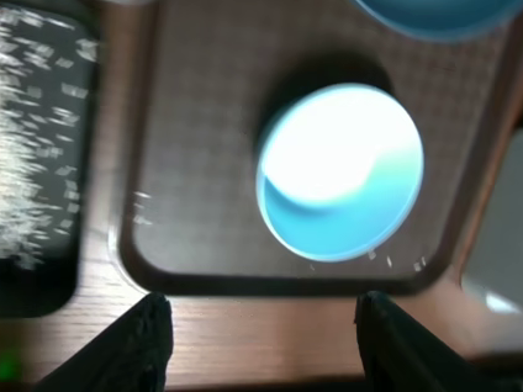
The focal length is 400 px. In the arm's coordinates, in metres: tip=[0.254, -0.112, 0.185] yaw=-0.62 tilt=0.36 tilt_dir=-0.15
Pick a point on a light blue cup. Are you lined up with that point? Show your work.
Light blue cup: at (338, 180)
Going straight down, the gripper lands at: (168, 142)
Gap right in the image ≈ 0.127 m
Gap up in the image ≈ -0.036 m
Image right, in the arm's axes = (cos(yaw), sin(yaw)) = (cos(-0.62), sin(-0.62)) = (0.814, -0.581)
Image up, in the arm's axes = (-sin(yaw), cos(yaw)) = (0.581, 0.814)
Move = gap right × image right + gap up × image up = 0.127 × (0.814, -0.581) + (-0.036) × (0.581, 0.814) = (0.082, -0.103) m
Target = tip + move = (0.254, -0.112) + (0.082, -0.103) = (0.336, -0.215) m
Distance to move = √(0.082² + (-0.103)²) = 0.132 m
Lined up (within 0.02 m)? 0.132 ≥ 0.02, so no
